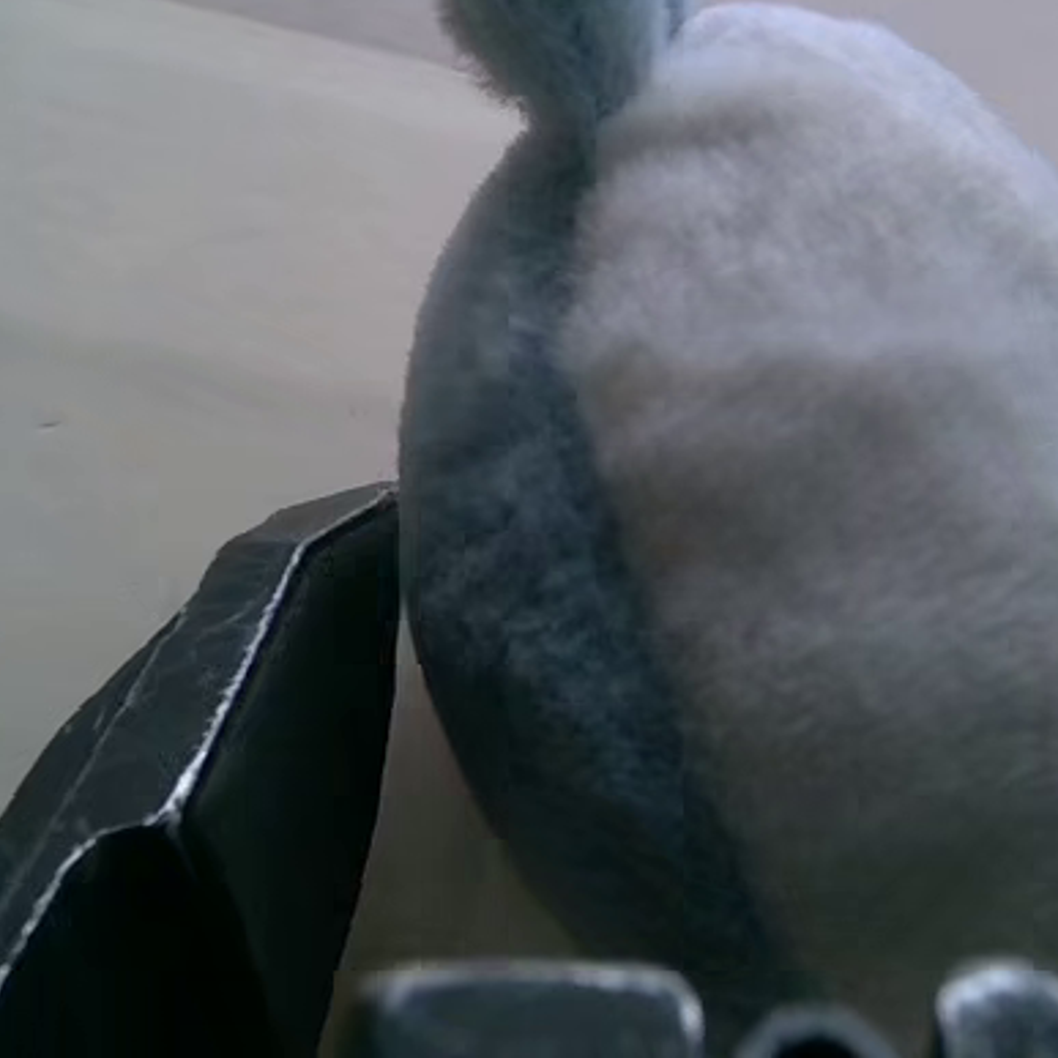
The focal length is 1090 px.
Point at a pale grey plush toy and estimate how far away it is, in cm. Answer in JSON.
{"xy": [821, 512], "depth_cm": 6.8}
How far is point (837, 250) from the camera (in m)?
0.07
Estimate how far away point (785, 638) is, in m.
0.07
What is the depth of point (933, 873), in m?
0.07
